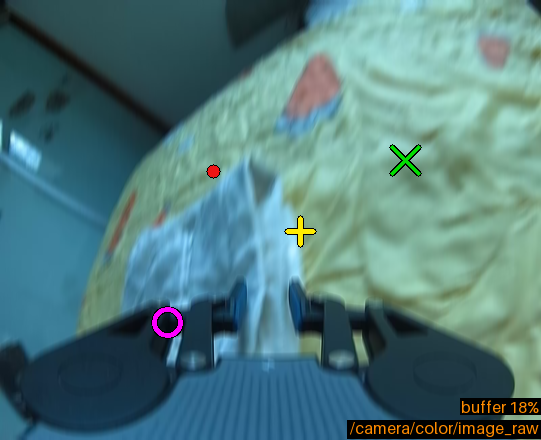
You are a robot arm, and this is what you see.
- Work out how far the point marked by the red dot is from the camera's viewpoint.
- The z-distance from the camera to the point marked by the red dot is 36.5 centimetres.
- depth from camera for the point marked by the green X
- From the lens, the point marked by the green X is about 16.3 centimetres away.
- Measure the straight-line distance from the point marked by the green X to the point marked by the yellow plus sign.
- The straight-line distance between the point marked by the green X and the point marked by the yellow plus sign is 9.9 centimetres.
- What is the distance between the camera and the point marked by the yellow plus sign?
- The distance between the lens and the point marked by the yellow plus sign is 19.8 centimetres.
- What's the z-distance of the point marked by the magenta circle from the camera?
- The camera sees the point marked by the magenta circle at a depth of 8.2 centimetres.
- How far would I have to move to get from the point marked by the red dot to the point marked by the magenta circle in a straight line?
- Taking depth into account, the point marked by the red dot and the point marked by the magenta circle are 31.0 centimetres apart.
